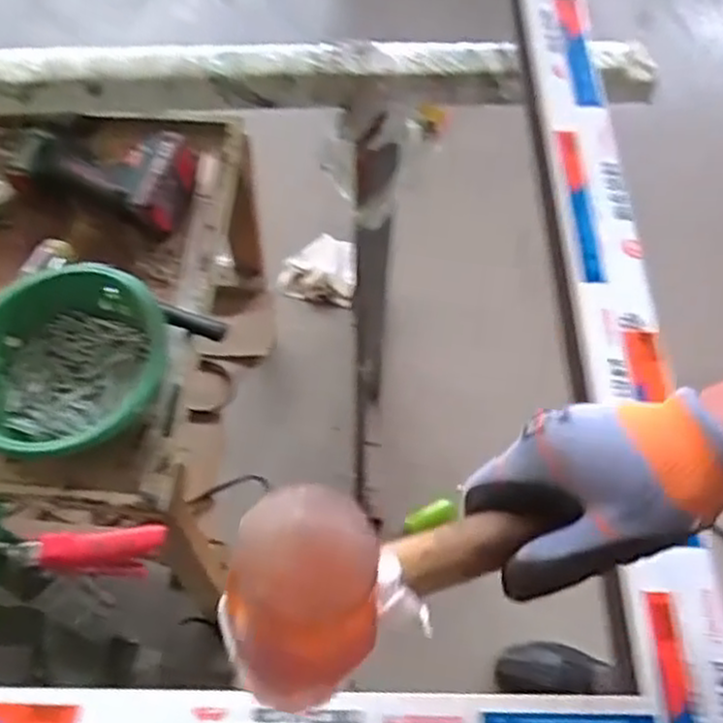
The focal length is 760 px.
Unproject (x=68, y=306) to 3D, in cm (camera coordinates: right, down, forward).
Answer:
(-34.1, -6.4, 87.2)

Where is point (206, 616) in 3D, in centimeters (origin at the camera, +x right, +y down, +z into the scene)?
(-25.9, 42.6, 127.1)

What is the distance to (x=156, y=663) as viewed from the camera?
118.2 cm

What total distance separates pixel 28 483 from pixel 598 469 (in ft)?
2.133

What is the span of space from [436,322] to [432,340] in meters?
0.046

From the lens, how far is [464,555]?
1.196ft

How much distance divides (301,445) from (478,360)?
0.593 metres

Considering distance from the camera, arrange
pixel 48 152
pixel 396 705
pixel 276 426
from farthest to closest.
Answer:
1. pixel 276 426
2. pixel 48 152
3. pixel 396 705

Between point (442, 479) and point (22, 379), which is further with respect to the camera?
point (442, 479)

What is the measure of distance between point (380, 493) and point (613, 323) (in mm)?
866

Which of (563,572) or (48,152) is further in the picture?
(48,152)

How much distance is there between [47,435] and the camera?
2.644 ft

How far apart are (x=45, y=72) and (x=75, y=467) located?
0.418 meters

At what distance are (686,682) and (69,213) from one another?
0.853 meters

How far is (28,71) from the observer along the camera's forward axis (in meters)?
0.756

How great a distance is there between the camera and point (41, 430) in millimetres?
811

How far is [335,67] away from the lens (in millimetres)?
778

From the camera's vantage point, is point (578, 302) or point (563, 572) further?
point (578, 302)

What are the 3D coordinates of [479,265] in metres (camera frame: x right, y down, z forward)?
(0.272, -0.224, 1.765)

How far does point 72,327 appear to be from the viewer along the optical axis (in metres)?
0.875

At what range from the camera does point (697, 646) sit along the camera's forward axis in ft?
1.464

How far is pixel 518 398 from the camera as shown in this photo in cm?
183.8

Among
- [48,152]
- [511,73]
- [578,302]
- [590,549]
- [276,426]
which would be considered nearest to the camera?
[590,549]
